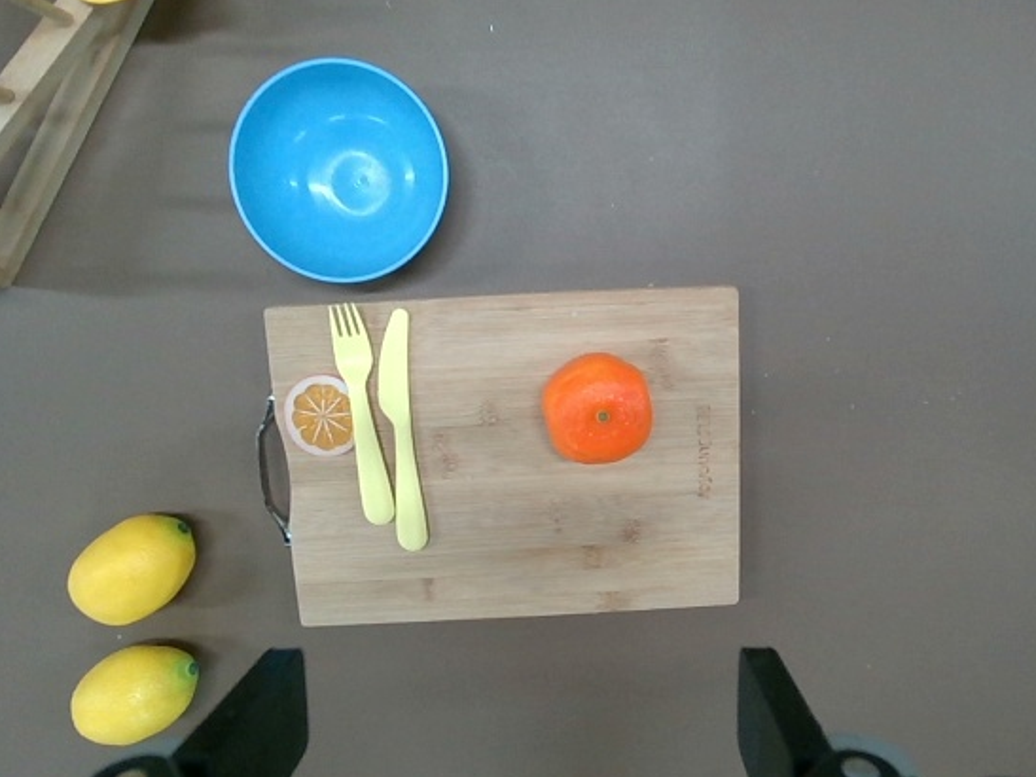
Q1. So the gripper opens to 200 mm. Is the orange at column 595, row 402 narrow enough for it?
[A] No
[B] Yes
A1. B

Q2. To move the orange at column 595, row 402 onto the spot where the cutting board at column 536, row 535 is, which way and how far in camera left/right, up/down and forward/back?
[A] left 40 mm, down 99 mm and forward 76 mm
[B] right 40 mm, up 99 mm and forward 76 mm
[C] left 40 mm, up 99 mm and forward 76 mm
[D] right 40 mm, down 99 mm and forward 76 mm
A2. A

